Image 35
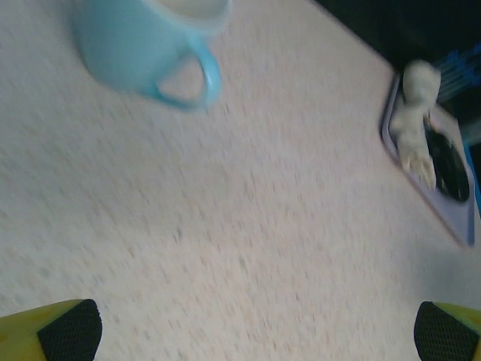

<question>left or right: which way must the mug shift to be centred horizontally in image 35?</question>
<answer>right</answer>
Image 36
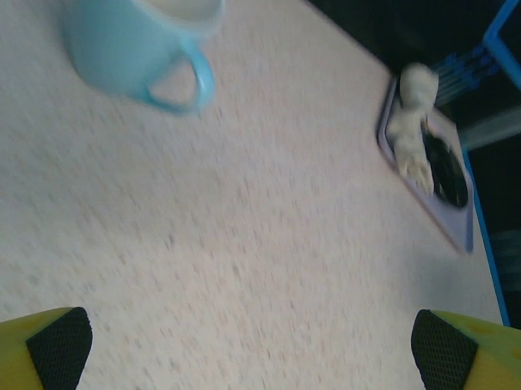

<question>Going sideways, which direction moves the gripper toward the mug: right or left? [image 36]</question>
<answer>left</answer>
